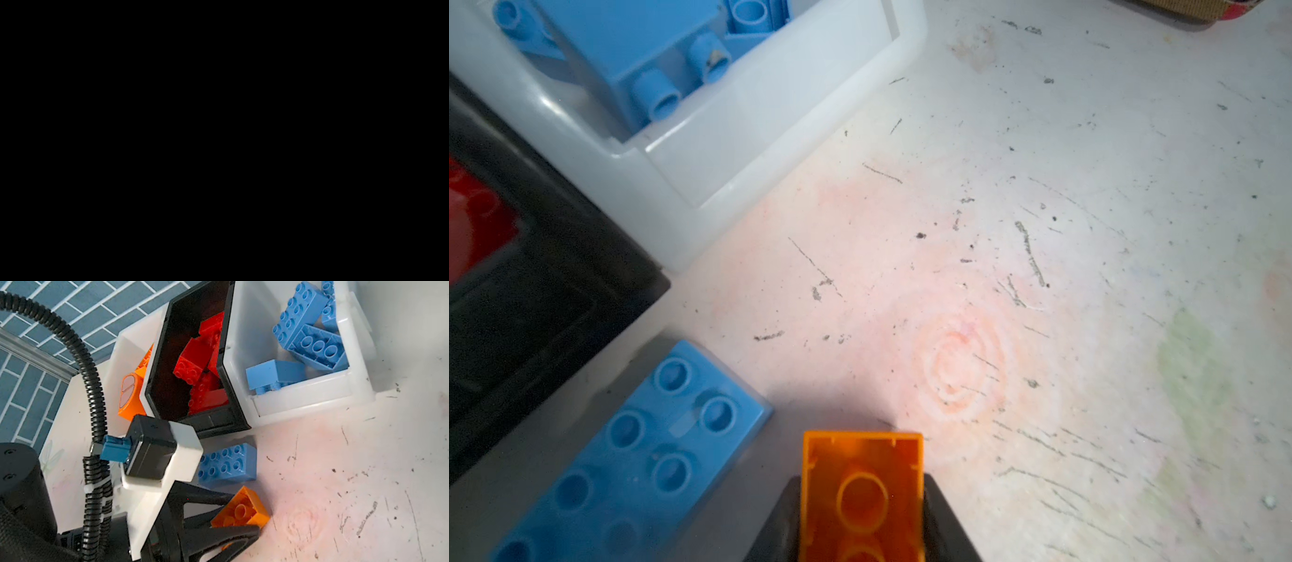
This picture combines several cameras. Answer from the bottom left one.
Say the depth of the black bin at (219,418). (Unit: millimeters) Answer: 344 mm
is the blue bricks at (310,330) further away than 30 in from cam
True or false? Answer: false
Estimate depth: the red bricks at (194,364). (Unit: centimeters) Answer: 38.7 cm
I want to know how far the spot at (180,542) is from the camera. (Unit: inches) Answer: 9.2 in
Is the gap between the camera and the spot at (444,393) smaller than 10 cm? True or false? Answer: false
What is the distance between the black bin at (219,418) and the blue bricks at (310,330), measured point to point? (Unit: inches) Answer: 5.1 in
